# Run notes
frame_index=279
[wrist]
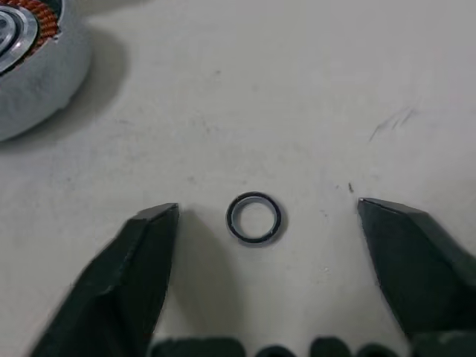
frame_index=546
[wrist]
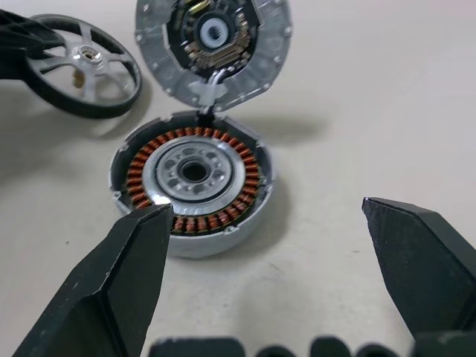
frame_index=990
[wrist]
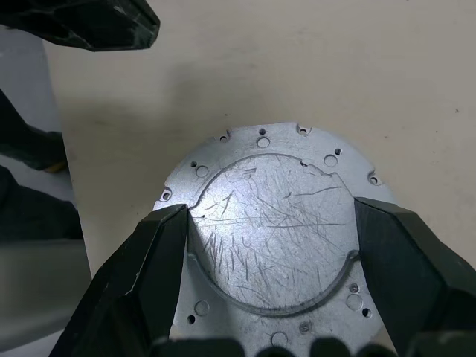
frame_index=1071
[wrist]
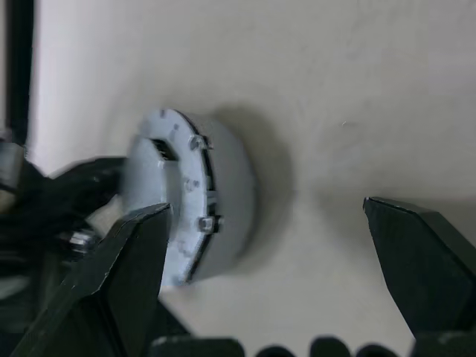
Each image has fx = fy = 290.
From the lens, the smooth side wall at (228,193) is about 127 millimetres away.
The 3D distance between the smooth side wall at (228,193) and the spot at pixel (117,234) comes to 61 millimetres.
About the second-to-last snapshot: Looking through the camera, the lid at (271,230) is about 97 millimetres away.
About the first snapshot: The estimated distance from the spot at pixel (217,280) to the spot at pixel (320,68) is 106 millimetres.
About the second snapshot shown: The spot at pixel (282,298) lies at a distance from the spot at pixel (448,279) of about 104 millimetres.
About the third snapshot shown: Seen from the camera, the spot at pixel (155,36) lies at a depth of 89 millimetres.
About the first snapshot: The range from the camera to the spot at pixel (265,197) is 109 millimetres.
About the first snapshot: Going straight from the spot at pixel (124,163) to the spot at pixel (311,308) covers 90 millimetres.
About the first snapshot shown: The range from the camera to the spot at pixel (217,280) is 97 millimetres.
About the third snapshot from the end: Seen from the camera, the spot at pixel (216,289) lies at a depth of 158 millimetres.
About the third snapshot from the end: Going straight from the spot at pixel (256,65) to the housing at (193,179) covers 81 millimetres.
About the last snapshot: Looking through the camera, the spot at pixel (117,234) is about 72 millimetres away.
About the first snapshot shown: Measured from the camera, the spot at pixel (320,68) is 138 millimetres away.
